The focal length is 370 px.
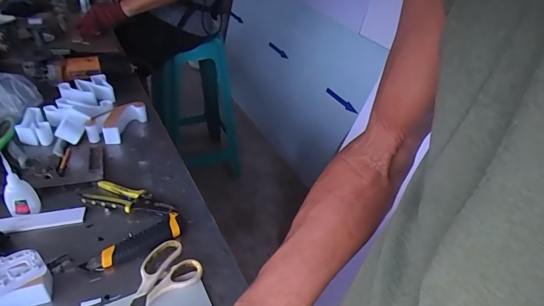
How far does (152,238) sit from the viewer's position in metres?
0.58

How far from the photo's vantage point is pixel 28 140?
29.90 inches

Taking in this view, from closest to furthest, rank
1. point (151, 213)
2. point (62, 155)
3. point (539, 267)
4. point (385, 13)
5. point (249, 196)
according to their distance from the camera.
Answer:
point (539, 267)
point (151, 213)
point (62, 155)
point (385, 13)
point (249, 196)

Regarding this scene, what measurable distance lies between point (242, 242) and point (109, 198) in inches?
39.36

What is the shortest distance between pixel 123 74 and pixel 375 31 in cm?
95.2

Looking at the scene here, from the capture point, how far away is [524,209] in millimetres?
180

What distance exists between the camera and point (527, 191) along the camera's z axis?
17.8cm

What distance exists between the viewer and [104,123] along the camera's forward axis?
0.80 m

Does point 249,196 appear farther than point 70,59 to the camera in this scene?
Yes

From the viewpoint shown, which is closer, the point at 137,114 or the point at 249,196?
the point at 137,114

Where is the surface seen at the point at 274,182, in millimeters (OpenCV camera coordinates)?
(15, 163, 2005)

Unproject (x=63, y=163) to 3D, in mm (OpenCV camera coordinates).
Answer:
(-405, 21, 713)

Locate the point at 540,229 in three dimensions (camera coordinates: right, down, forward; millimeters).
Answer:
(129, 37, 175)

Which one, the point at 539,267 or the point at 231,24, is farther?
the point at 231,24

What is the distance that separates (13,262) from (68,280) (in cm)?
7.6

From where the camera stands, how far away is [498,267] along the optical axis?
0.646ft

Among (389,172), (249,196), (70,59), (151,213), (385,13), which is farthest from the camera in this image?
(249,196)

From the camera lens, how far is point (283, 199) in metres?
1.96

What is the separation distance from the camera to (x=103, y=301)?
1.663 ft

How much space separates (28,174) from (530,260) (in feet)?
2.50

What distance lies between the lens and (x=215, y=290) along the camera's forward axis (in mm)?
528

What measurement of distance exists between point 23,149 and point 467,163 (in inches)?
31.79

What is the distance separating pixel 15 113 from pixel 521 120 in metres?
0.90
